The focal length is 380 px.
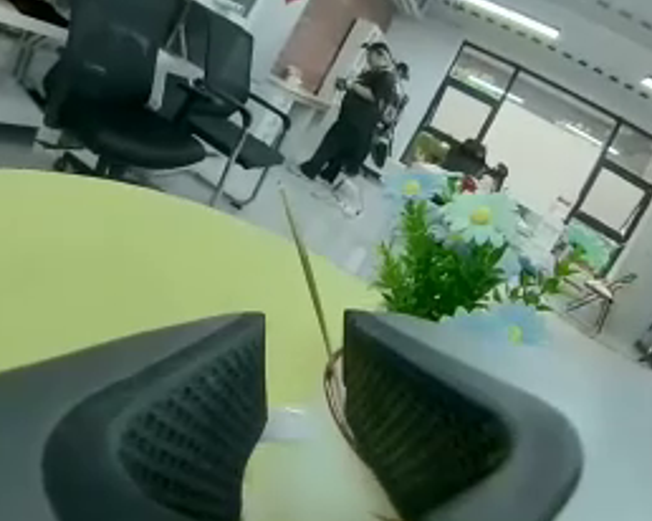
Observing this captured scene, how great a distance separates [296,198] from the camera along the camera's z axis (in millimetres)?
3356

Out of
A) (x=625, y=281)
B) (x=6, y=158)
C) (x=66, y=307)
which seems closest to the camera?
(x=66, y=307)

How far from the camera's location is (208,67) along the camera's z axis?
169.9cm

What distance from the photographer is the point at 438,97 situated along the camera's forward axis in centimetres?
523.3

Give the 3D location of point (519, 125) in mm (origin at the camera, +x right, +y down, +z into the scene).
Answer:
(2920, -1846, 5149)

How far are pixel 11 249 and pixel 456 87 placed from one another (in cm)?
594.9

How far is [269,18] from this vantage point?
236.8 centimetres

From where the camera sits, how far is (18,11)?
108.1 centimetres

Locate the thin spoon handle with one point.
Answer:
[299,259]

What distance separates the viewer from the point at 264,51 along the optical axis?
2.593m

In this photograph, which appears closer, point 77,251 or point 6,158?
point 77,251

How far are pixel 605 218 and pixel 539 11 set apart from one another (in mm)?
3289

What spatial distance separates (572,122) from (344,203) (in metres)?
3.831

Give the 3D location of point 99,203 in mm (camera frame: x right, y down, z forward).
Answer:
(-224, -45, 346)

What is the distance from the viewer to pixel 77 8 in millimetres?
1084

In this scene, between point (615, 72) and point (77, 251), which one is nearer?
point (77, 251)

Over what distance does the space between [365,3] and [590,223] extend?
4758 millimetres

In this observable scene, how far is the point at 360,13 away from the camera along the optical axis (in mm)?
4657

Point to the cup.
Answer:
(307, 512)
